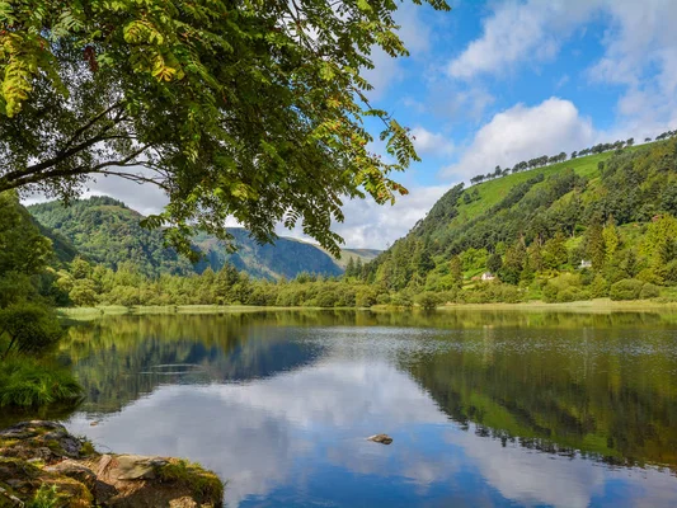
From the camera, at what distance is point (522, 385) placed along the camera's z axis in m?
37.6

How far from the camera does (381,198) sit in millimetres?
6684

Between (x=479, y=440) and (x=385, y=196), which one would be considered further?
(x=479, y=440)

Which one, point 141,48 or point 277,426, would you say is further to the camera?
point 277,426

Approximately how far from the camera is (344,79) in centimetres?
768

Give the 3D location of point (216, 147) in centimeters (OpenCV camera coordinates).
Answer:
(-197, -171, 766)

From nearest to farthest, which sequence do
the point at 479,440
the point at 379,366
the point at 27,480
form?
the point at 27,480, the point at 479,440, the point at 379,366

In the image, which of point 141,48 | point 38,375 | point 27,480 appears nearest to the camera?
point 141,48

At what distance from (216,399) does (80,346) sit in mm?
39120

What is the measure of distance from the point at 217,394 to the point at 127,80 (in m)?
32.9

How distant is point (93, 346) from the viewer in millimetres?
64574

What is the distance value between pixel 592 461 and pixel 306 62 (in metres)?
22.0

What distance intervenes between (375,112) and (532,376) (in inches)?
1546

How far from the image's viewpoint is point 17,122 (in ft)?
42.1

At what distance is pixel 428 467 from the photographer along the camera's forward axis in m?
20.7

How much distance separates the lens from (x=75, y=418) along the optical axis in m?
27.1

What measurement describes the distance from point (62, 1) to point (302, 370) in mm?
44820

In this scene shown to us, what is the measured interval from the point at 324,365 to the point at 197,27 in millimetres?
46888

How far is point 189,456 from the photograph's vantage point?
22.0 metres

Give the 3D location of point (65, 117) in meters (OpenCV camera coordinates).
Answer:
(-7.95, -3.98, 13.91)

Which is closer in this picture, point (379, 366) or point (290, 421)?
point (290, 421)

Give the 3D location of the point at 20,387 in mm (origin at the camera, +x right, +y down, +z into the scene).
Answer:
(-17741, 7493, 26748)

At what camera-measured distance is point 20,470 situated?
10.5 meters
